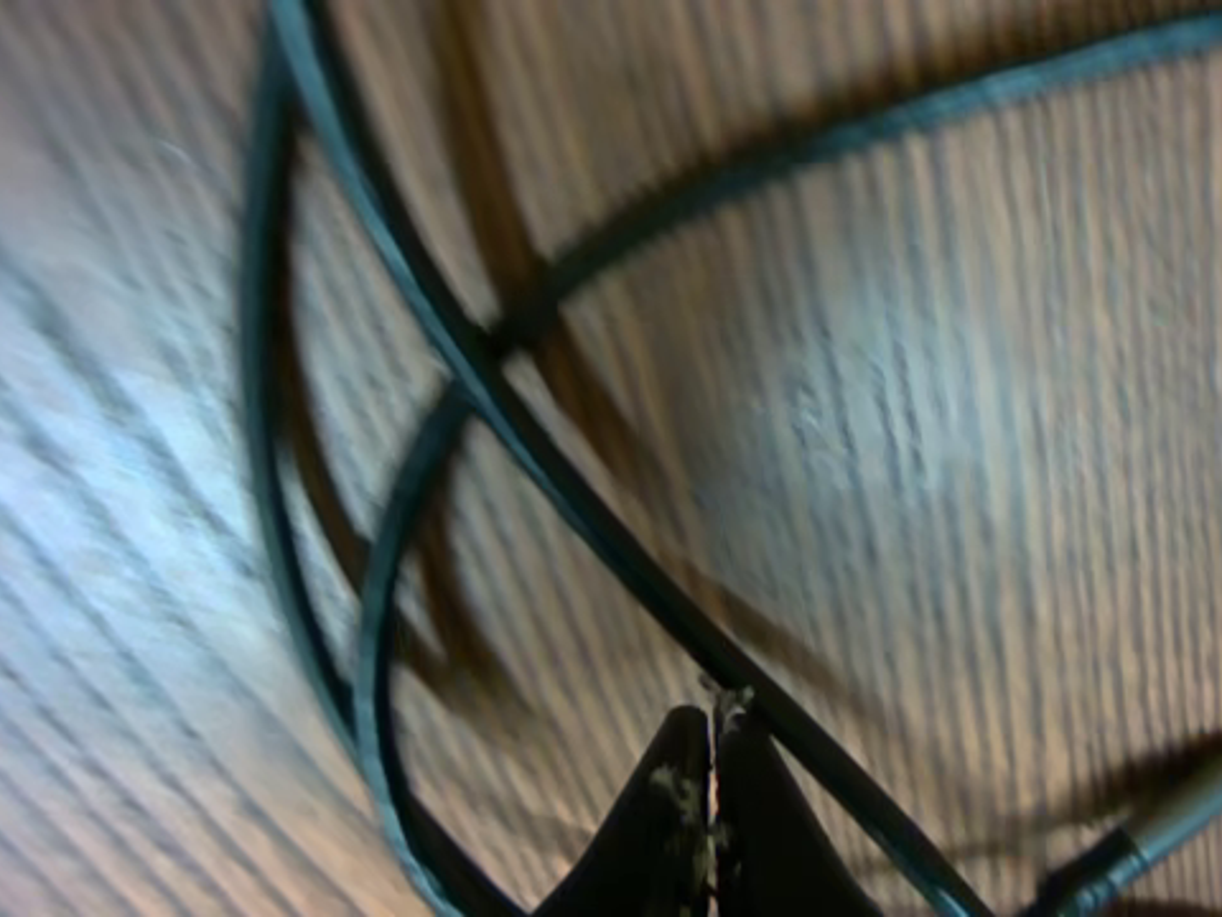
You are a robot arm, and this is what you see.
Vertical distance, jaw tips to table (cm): 2.0
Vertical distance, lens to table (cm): 9.4
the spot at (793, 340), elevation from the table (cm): 0.0
